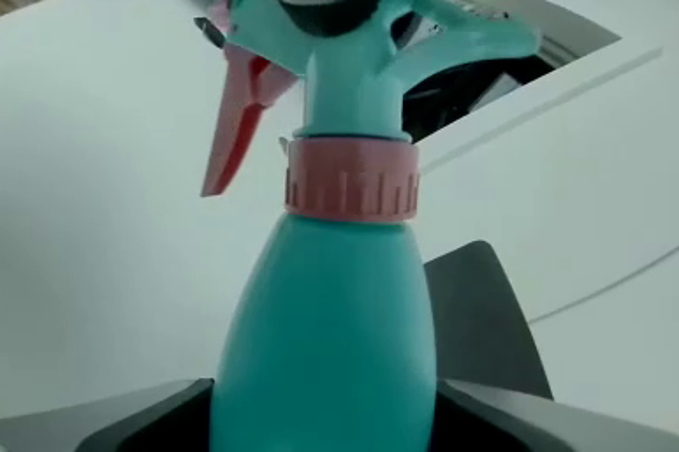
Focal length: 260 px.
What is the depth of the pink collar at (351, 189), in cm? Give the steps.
Physical span ≈ 2.3 cm
Edges: (350, 222), (354, 138)
Apparent span = √((354 − 350)² + (222 − 138)²) = 84 px
Distance = focal length × physical span / apparent span = 260 × 2.3 / 84 = 7.1 cm
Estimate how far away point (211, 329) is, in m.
0.232
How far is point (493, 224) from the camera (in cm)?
52.8
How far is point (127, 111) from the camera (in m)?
0.242
